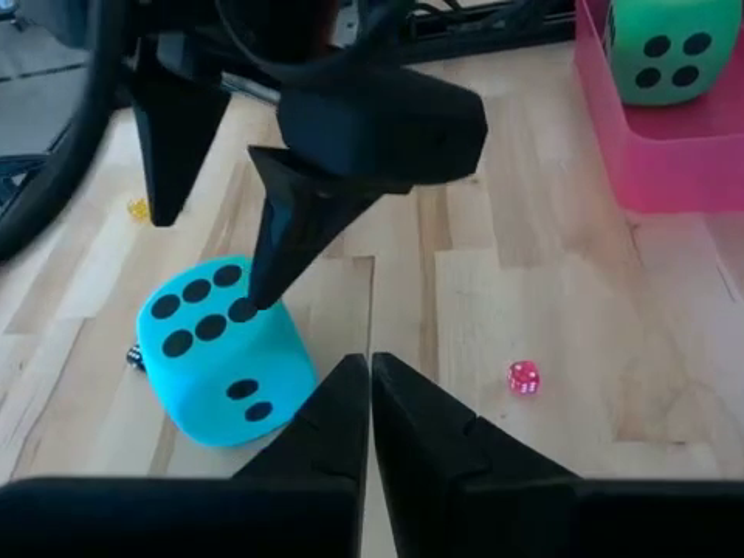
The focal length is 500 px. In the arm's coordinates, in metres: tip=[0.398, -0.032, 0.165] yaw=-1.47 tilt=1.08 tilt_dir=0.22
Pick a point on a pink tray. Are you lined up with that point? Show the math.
Pink tray: pixel (713, 154)
Going straight down, the gripper lands: below the picture
Error right in the picture: about 0.202 m
Error up in the picture: about 0.199 m
Picture right, in the arm's axes = (cos(yaw), sin(yaw)) = (cos(-1.47), sin(-1.47)) = (0.101, -0.995)
Picture up, in the arm's axes = (-sin(yaw), cos(yaw)) = (0.995, 0.101)
Move = error right * picture right + error up * picture up = 0.202 * (0.101, -0.995) + 0.199 * (0.995, 0.101) = (0.218, -0.181) m
Goal = tip + move = (0.398, -0.032) + (0.218, -0.181) = (0.616, -0.213) m
Length of the move = sqrt(0.218^2 + (-0.181)^2) = 0.283 m
Lined up (within 0.02 m)? 0.283 >= 0.02, so no
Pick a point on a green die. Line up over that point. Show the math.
Green die: pixel (668, 36)
Going straight down, the gripper lands: below the picture
Error right in the picture: about 0.228 m
Error up in the picture: about 0.328 m
Picture right, in the arm's axes = (cos(yaw), sin(yaw)) = (cos(-1.47), sin(-1.47)) = (0.101, -0.995)
Picture up, in the arm's axes = (-sin(yaw), cos(yaw)) = (0.995, 0.101)
Move = error right * picture right + error up * picture up = 0.228 * (0.101, -0.995) + 0.328 * (0.995, 0.101) = (0.349, -0.194) m
Goal = tip + move = (0.398, -0.032) + (0.349, -0.194) = (0.747, -0.226) m
Length of the move = sqrt(0.349^2 + (-0.194)^2) = 0.399 m
Lined up already (within 0.02 m)? 0.399 >= 0.02, so no
